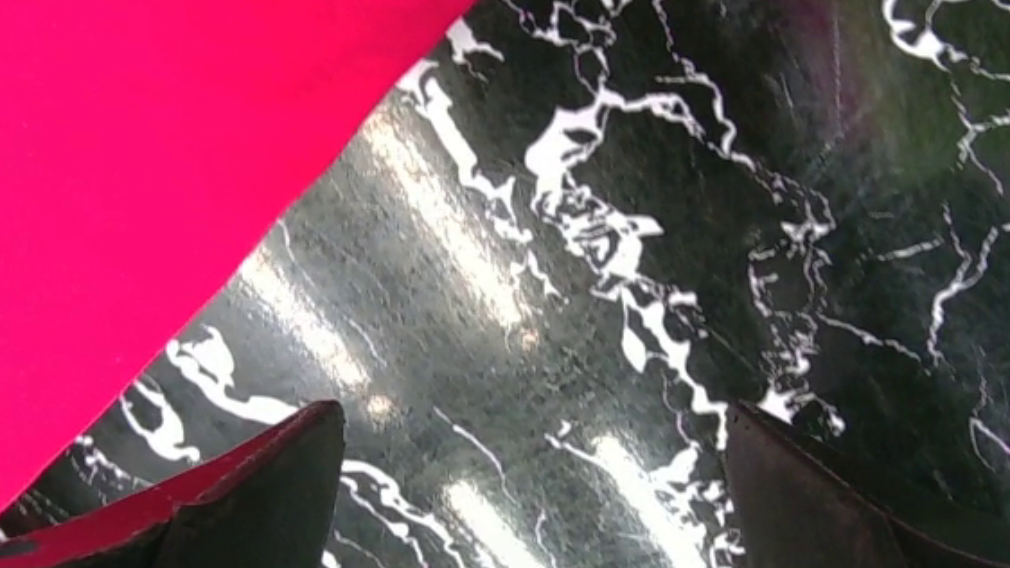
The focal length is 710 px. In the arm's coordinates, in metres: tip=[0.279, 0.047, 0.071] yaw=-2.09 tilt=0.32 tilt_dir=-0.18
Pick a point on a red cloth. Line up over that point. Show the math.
Red cloth: pixel (173, 53)
Spot straight below the gripper: (555, 273)
Offset right in the picture ≈ -0.095 m
Offset up in the picture ≈ 0.062 m
Picture right, in the arm's axes = (cos(yaw), sin(yaw)) = (cos(-2.09), sin(-2.09)) = (-0.496, -0.868)
Picture up, in the arm's axes = (-sin(yaw), cos(yaw)) = (0.868, -0.496)
Move = offset right × picture right + offset up × picture up = -0.095 × (-0.496, -0.868) + 0.062 × (0.868, -0.496) = (0.101, 0.052) m
Goal = tip + move = (0.279, 0.047) + (0.101, 0.052) = (0.380, 0.099) m
Distance to move = √(0.101² + 0.052²) = 0.114 m
Lined up before moving (within 0.02 m)? 0.114 ≥ 0.02, so no
